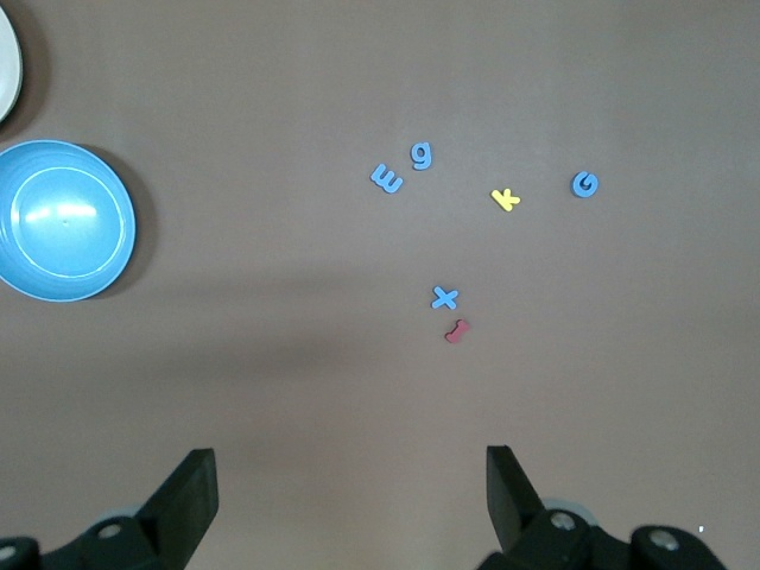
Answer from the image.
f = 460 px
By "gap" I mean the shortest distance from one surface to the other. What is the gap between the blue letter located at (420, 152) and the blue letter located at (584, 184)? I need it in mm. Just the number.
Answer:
183
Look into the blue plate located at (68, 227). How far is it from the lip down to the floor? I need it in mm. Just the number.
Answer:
17
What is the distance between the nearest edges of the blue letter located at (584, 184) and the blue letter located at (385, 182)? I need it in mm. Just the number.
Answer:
216
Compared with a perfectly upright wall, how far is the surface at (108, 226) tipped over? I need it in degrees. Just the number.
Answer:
88
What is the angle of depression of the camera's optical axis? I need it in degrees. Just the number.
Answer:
82
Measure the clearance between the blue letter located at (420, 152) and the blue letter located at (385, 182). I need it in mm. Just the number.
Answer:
21
